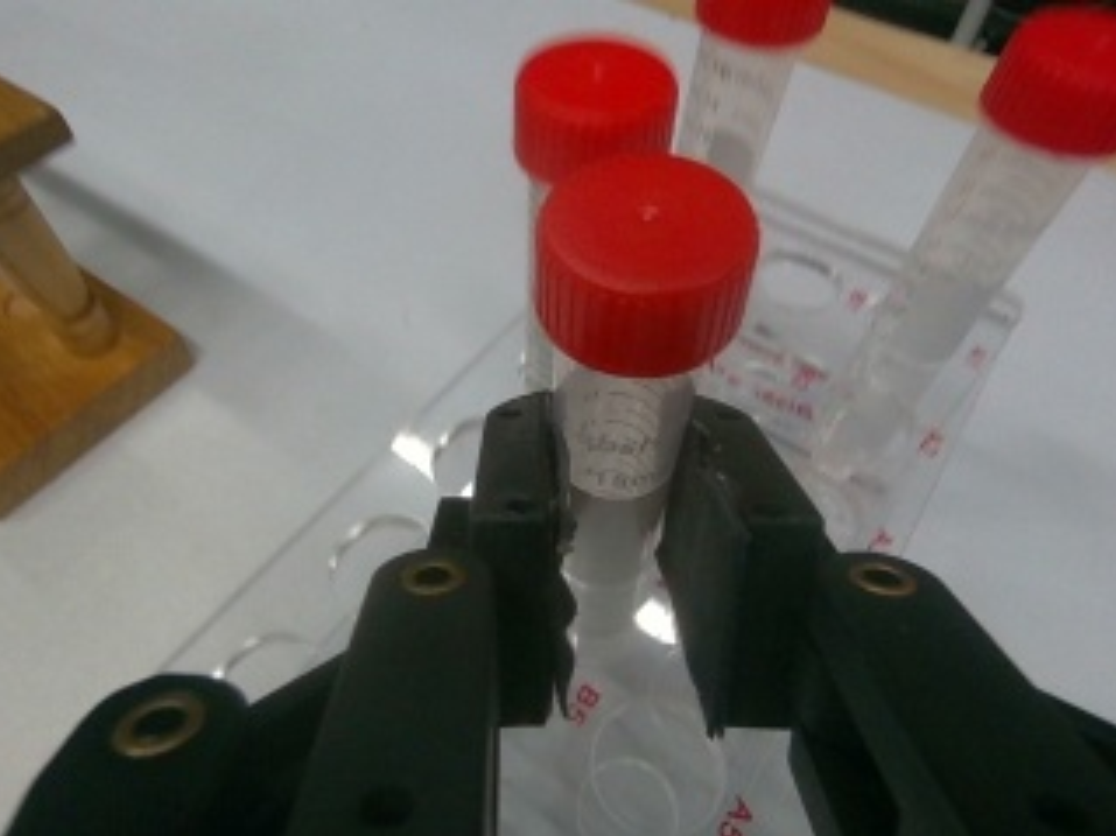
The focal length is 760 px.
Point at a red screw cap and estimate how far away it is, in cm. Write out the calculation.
Position in the image: (596, 85)
Edge pixels: (517, 124), (674, 76)
Span in the image = sqrt((674 - 517)^2 + (124 - 76)^2) = 164 px
Real span ≈ 2.0 cm
Distance from the camera = focal length * real span / span in the image = 760 * 2.0 / 164 = 9.3 cm
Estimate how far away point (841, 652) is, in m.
0.063
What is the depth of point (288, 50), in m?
0.338
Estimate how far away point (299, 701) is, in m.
0.066
